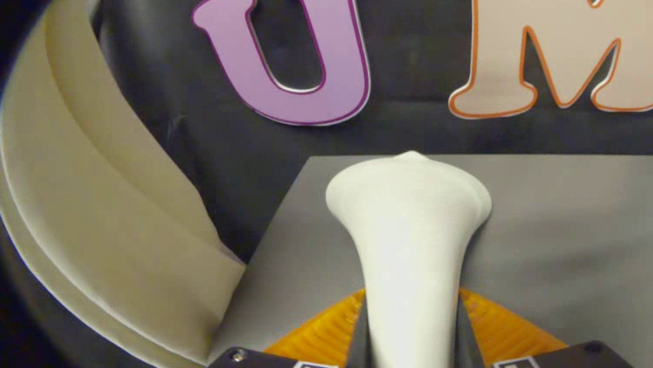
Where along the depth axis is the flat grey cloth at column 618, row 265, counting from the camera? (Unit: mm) 90 mm
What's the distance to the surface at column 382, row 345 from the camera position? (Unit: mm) 98 mm
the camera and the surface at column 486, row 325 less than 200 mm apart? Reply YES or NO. YES
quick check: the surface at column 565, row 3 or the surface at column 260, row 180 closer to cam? the surface at column 565, row 3
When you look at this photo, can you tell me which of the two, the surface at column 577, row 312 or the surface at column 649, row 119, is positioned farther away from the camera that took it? the surface at column 649, row 119
